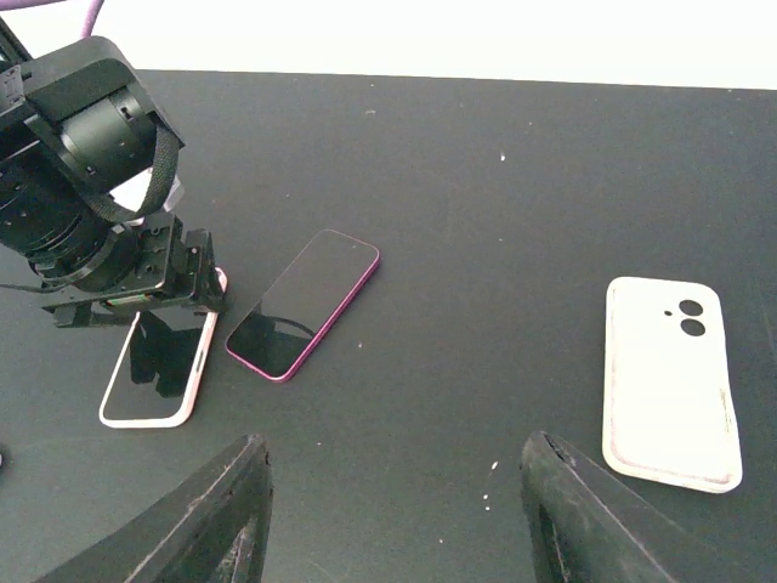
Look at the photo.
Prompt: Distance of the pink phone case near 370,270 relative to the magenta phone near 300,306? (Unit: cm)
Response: 6.9

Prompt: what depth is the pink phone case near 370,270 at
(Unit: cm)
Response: 41.9

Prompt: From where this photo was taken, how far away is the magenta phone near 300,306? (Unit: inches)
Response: 16.0

